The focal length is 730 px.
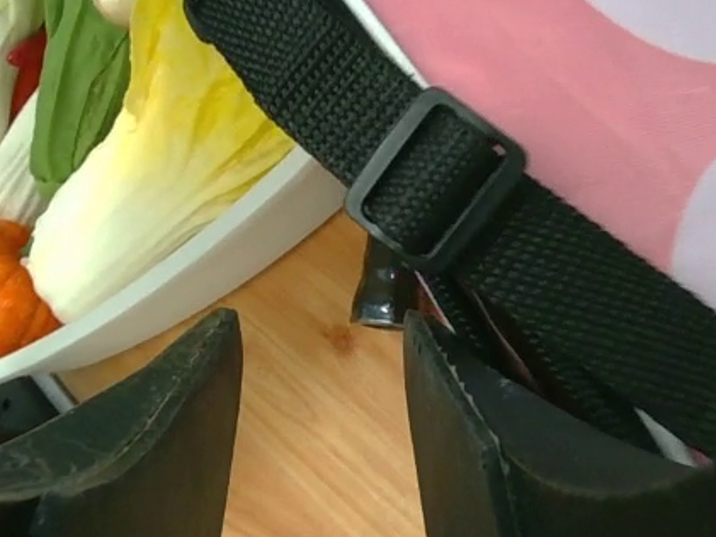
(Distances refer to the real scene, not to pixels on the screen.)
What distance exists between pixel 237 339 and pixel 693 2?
11.7 centimetres

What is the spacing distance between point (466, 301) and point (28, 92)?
0.373m

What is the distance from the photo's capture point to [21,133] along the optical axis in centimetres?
39.0

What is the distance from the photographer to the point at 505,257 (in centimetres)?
11.3

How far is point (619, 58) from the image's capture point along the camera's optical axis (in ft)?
0.440

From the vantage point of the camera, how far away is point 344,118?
118mm

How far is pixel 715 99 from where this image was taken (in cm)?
13.4

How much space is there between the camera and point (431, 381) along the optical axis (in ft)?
0.395

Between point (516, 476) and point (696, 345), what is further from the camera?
point (696, 345)

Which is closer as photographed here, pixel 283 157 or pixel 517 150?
pixel 517 150

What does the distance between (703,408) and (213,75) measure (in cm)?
19.7

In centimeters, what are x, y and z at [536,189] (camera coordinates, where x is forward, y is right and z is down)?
(11.2, 2.7, -1.2)

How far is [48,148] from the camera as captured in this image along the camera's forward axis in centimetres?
35.7

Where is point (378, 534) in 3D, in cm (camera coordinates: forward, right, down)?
(29.4, 0.8, 10.6)

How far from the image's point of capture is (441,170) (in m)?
0.111

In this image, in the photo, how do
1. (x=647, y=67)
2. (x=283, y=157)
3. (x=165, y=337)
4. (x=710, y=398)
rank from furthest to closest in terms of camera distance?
(x=165, y=337) → (x=283, y=157) → (x=647, y=67) → (x=710, y=398)

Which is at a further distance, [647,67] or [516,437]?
[647,67]

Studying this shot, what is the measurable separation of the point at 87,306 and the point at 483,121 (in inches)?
9.60

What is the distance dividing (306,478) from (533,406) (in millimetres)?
236

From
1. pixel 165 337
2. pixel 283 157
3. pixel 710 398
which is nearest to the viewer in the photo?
pixel 710 398

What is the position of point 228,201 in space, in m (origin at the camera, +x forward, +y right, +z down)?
(0.279, -0.050, -0.026)

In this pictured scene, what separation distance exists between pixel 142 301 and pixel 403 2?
19.1 cm

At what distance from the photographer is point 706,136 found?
0.426ft
